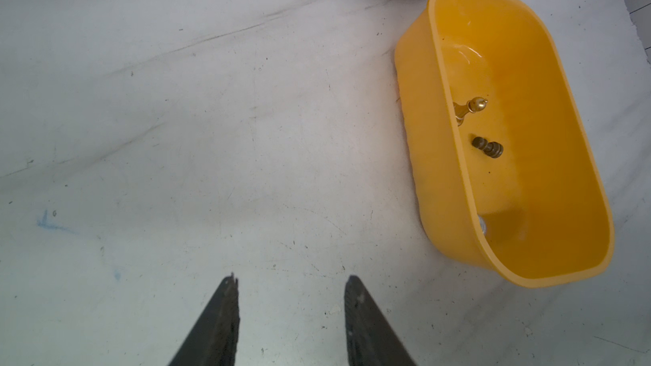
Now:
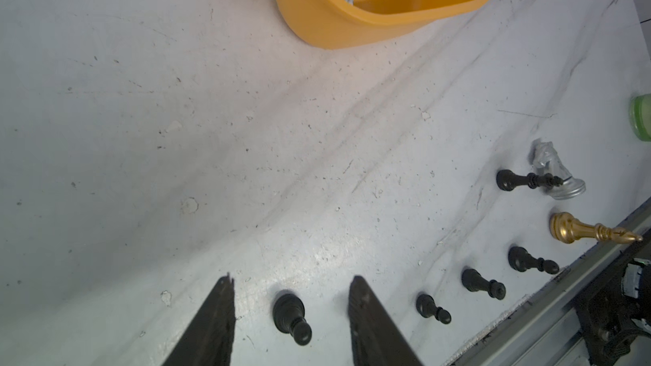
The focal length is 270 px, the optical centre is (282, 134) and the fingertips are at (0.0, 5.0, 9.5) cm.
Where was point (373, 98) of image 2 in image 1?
[484, 306]
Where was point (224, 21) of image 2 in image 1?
[379, 221]
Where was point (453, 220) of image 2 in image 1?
out of view
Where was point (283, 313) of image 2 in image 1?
out of view
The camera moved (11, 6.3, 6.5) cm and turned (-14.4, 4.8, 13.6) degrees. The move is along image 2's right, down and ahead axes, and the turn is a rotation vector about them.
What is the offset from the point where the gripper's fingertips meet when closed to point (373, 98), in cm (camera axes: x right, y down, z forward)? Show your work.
In image 1: (484, 306)
Lens distortion: small
Without the rotation = (484, 306) rotated by (14.4, -4.8, -13.6) degrees = (456, 176)
Shift in x = 456 - 373 = 83 px
Pixels from centre = 456 - 282 = 174 px
Depth = (focal length * move right - pixels from centre * move ahead) / shift = (270 * 11 - 174 * 6.5) / 83 = (2970 - 1131) / 83 = 1839 / 83 = 22.2 cm
Right of the camera: about 7.5 cm
Down from the camera: about -2.8 cm
From the fingertips = (right, down, depth) - fingertips = (7.5, -2.8, 22.2) - (0.0, 5.0, 9.5) = (7.5, -7.8, 12.7) cm
Would the fingertips close on that exact spot? no
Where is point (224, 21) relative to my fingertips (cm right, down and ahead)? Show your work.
In image 1: (379, 221)
Lens distortion: small
Without the rotation = (379, 221) rotated by (14.4, -4.8, -13.6) degrees = (360, 129)
Shift in x = 360 - 224 = 136 px
Pixels from centre = 360 - 282 = 78 px
Depth = (focal length * move right - pixels from centre * move ahead) / shift = (270 * 11 - 78 * 6.5) / 136 = (2970 - 507) / 136 = 2463 / 136 = 18.1 cm
Right of the camera: about -3.9 cm
Down from the camera: about -7.1 cm
From the fingertips = (right, down, depth) - fingertips = (-3.9, -7.1, 18.1) - (0.0, 5.0, 9.5) = (-3.9, -12.1, 8.6) cm
Would the fingertips close on that exact spot? no
